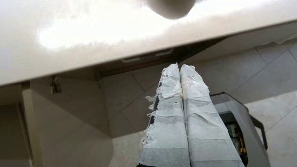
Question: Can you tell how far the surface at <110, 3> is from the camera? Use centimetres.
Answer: 37.8 centimetres or so.

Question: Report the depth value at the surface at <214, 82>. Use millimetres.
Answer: Estimated at 1304 millimetres.

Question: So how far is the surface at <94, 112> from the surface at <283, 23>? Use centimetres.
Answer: Roughly 76.2 centimetres.

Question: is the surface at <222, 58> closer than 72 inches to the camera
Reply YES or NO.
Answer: YES

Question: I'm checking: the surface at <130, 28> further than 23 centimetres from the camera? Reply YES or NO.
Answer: YES

